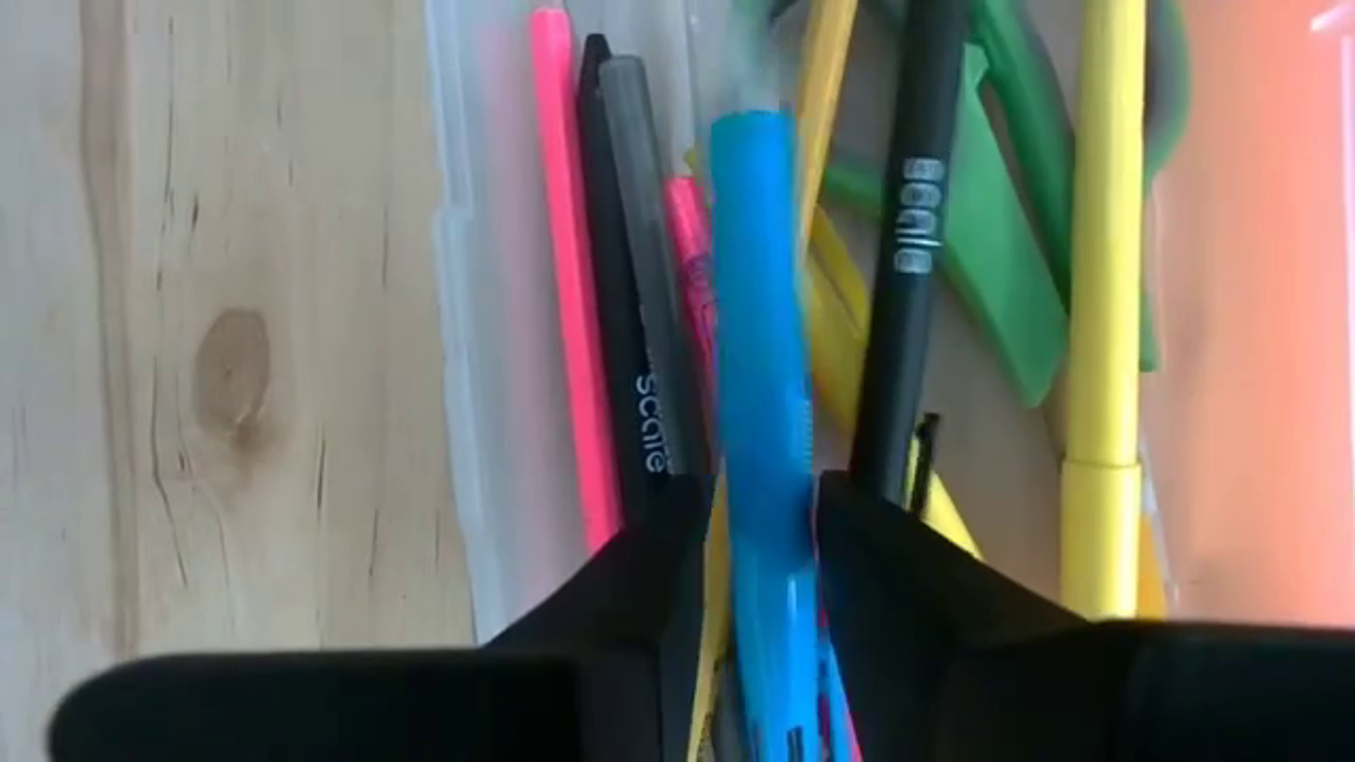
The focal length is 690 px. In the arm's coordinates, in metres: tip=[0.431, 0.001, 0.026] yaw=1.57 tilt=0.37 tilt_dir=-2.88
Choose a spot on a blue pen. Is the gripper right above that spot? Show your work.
Blue pen: pixel (765, 384)
Where the gripper would land: (758, 499)
Offset right in the image ≈ 0.001 m
Offset up in the image ≈ 0.018 m
Image right, in the arm's axes = (cos(yaw), sin(yaw)) = (cos(1.57), sin(1.57)) = (0.001, 1.000)
Image up, in the arm's axes = (-sin(yaw), cos(yaw)) = (-1.000, 0.001)
Move = offset right · image right + offset up · image up = 0.001 · (0.001, 1.000) + 0.018 · (-1.000, 0.001) = (-0.018, 0.001) m
New position = tip + move = (0.431, 0.001) + (-0.018, 0.001) = (0.413, 0.002) m
Length of the move = √((-0.018)² + 0.001²) = 0.018 m
Lined up (within 0.02 m)? 0.018 < 0.02, so yes
